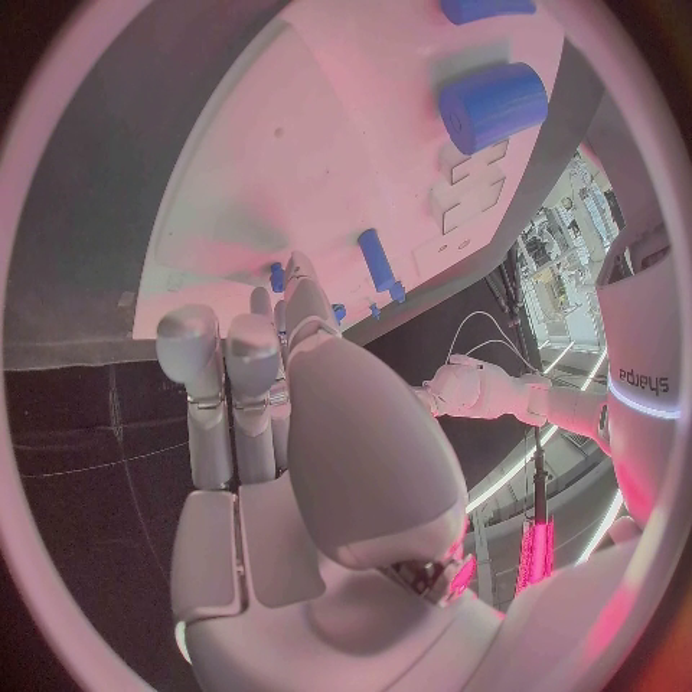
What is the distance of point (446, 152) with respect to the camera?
10.0cm

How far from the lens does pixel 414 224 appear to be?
0.17m

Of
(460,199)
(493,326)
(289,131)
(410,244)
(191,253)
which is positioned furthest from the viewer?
(493,326)

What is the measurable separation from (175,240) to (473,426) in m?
1.28

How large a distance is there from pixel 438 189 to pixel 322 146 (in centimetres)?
10.8

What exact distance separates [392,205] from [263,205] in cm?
10.2

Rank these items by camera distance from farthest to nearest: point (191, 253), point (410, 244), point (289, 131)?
point (410, 244), point (191, 253), point (289, 131)

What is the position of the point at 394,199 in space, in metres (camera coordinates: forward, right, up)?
(0.135, 0.044, 0.093)

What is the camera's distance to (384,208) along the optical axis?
0.462 feet

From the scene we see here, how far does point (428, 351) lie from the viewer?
73.1 centimetres

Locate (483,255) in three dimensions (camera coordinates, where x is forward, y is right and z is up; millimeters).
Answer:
(361, 335, 167)

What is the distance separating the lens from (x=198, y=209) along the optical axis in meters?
0.08

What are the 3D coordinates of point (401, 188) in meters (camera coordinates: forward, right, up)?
(0.126, 0.047, 0.096)

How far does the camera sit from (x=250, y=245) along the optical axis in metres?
0.12

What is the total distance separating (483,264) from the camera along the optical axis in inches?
16.98

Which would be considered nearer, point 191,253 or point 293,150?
point 293,150

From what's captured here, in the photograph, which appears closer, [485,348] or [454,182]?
[454,182]

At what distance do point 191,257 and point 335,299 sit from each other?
0.19 m

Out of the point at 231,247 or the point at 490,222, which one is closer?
the point at 231,247

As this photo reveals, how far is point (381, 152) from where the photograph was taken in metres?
0.09

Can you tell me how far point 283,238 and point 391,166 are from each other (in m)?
0.09

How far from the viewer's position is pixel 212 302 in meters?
0.16
